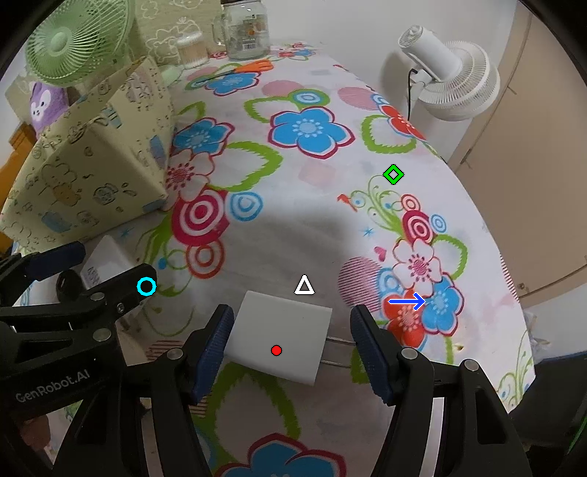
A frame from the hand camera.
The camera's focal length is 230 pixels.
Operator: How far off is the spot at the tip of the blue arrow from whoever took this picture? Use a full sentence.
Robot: The distance between the lens and the spot at the tip of the blue arrow is 13.0cm.
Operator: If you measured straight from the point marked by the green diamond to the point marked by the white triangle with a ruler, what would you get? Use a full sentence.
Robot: The 3D distance between the point marked by the green diamond and the point marked by the white triangle comes to 12.2cm.
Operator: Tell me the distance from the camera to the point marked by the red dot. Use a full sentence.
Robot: The distance between the lens and the point marked by the red dot is 9.2cm.
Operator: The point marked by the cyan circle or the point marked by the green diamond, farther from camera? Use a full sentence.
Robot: Seen from the camera, of the point marked by the cyan circle and the point marked by the green diamond the further one is the point marked by the green diamond.
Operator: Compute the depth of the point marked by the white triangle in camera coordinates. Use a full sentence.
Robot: In this image, the depth of the point marked by the white triangle is roughly 13.9cm.
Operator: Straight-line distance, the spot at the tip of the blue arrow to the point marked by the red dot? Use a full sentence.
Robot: A straight line from the spot at the tip of the blue arrow to the point marked by the red dot would be 10.2cm long.
